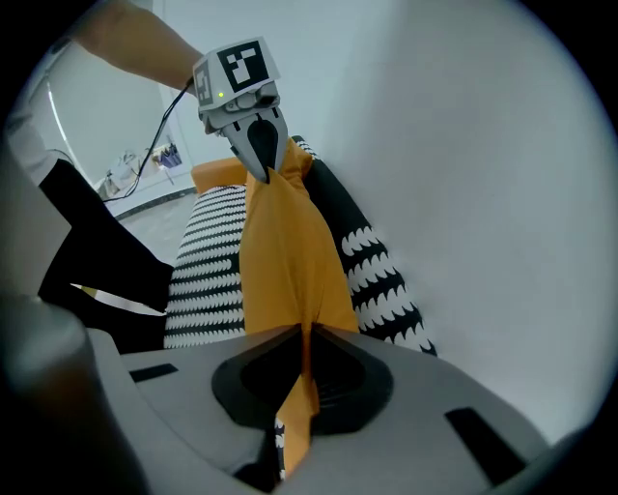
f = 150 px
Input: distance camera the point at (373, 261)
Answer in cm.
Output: Around 25.6 cm.
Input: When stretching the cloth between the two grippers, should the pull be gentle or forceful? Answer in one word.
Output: Gentle
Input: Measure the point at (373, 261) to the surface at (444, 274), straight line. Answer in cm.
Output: 12.1 cm
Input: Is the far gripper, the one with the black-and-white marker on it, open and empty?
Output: No, its jaws are closed on some fabric.
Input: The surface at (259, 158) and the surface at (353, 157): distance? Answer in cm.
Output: That's roughly 25.4 cm.
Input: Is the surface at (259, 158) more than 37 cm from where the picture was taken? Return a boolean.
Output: false
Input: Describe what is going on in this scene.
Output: Two grippers are holding a piece of orange-yellow fabric, one in the foreground and one farther away with a black-and-white marker on it. Beneath the fabric is a surface with a black-and-white pattern, next to a plain pale wall. A person's arm reaches in from the upper left, and dark clothing is visible on the left.
